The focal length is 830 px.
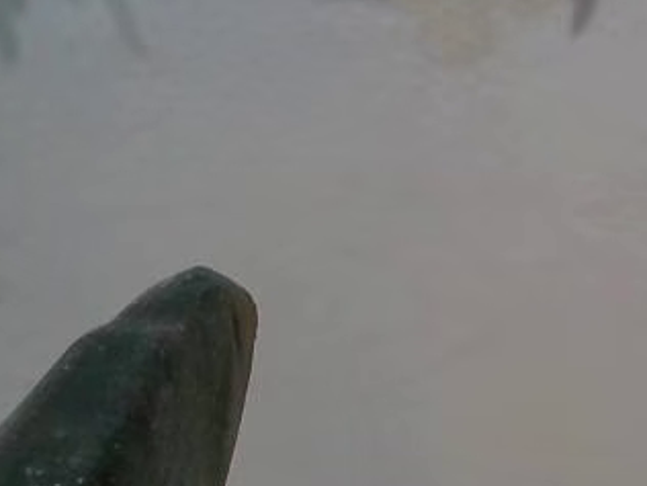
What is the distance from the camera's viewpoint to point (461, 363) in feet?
1.319

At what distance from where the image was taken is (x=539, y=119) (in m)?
0.329

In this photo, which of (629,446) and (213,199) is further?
(629,446)

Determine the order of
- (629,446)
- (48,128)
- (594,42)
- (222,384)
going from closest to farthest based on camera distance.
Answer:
(222,384) < (594,42) < (48,128) < (629,446)

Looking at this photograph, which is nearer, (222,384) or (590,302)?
(222,384)

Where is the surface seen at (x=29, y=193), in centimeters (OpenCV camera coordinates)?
(-12.5, -2.1, 37.5)

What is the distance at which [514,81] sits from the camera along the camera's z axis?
1.055 ft

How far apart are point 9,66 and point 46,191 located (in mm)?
56

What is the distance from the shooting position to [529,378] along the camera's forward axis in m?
0.403

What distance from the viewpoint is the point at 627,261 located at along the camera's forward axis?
36.0 cm

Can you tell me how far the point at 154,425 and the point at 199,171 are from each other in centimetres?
29.3

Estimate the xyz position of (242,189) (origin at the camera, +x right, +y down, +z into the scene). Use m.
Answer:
(-0.034, -0.023, 0.363)

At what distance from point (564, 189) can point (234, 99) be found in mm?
143

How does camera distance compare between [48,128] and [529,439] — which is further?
[529,439]

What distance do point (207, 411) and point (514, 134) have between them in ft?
0.885

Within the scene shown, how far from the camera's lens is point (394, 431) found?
0.431 meters

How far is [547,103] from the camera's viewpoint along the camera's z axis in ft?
1.066

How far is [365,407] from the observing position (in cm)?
42.3

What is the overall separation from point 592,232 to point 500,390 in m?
0.101

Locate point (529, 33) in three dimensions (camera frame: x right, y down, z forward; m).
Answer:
(0.080, -0.081, 0.310)

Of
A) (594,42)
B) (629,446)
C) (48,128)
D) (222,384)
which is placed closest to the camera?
(222,384)

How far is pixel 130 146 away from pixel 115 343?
0.288 meters

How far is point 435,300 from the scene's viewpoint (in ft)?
1.258
